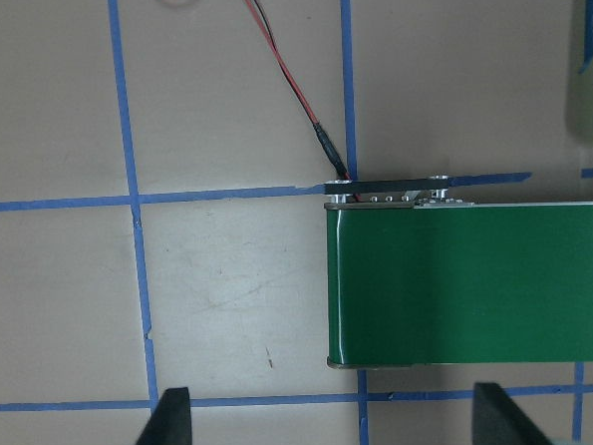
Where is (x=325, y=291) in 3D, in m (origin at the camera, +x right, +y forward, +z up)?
(0.032, 0.511, -0.077)

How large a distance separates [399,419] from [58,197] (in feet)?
1.50

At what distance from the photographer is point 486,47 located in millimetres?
474

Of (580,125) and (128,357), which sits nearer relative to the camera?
(580,125)

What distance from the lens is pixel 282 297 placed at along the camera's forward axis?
0.51m

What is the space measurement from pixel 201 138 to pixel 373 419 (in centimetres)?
36.9

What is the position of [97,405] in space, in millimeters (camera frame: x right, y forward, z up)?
(-233, 534, -214)

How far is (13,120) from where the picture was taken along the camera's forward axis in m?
0.50

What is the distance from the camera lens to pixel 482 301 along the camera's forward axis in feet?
1.41

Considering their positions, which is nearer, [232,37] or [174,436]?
[174,436]

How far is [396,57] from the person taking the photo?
0.48 m

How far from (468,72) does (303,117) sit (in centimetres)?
17.5

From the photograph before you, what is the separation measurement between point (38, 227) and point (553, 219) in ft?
1.73

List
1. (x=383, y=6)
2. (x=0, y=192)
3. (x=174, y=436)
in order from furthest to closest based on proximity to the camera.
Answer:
(x=0, y=192) > (x=383, y=6) > (x=174, y=436)

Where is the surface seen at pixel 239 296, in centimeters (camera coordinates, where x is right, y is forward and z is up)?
(-6.3, 51.4, -8.3)

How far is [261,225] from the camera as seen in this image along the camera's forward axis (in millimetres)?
503

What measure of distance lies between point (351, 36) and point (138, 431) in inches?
19.76

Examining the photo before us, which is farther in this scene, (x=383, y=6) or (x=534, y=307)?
(x=383, y=6)

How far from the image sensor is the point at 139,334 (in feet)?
1.71

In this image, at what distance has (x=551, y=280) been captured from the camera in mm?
426

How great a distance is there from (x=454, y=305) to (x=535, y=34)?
0.29 m

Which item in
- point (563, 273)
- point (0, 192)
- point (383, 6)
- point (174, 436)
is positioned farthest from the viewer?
point (0, 192)

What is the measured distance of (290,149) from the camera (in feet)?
1.61
